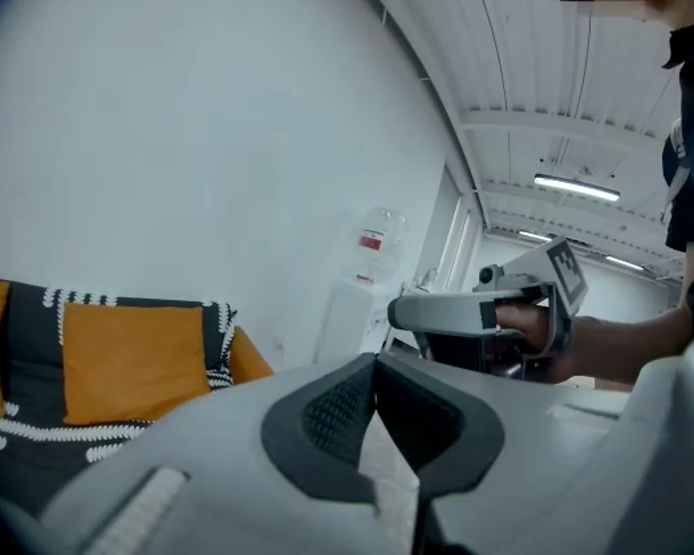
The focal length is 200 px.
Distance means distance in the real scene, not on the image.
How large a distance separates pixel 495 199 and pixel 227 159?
478.2 centimetres

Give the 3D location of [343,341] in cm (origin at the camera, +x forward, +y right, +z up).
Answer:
(121.0, -2.9, -39.4)

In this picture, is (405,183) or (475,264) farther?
(475,264)

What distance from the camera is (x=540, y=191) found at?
230.4 cm

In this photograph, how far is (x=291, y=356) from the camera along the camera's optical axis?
1.277 meters

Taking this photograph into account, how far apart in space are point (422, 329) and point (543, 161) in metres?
3.355

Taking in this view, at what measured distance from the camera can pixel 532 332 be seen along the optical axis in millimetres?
118

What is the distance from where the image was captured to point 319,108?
0.842 metres

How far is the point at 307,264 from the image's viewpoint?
1.152m

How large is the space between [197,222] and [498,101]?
2673mm

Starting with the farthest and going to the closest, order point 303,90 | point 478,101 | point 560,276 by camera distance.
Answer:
point 478,101 > point 303,90 > point 560,276

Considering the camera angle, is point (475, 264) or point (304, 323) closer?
point (304, 323)

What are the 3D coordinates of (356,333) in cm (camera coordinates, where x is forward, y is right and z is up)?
(115.2, 5.0, -32.9)

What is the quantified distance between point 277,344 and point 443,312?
121.6cm

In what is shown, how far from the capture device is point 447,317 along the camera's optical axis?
130 millimetres

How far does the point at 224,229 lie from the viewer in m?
0.789

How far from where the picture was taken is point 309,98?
79.1 cm
